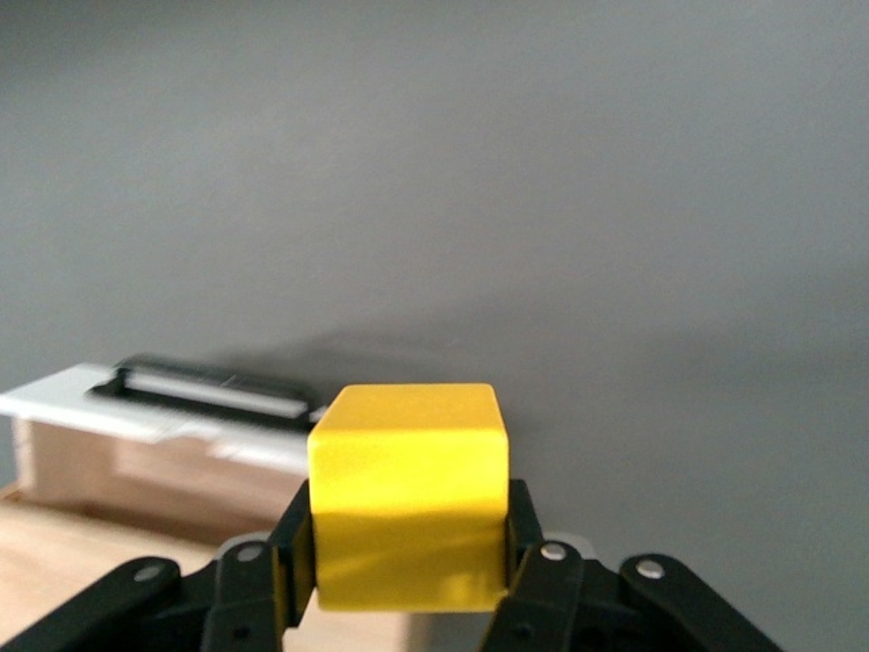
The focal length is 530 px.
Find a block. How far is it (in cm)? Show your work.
Pixel: (409, 461)
Edge pixels: (311, 498), (507, 498)
Size in pixels = 507 − 311 = 196 px
Physical size ≈ 5.0 cm
Depth = focal length × physical size ÷ size in pixels = 530 × 5.0 ÷ 196 = 13.5 cm
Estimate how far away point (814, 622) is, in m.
0.536
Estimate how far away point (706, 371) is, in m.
0.485
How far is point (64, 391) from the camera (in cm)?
42.0
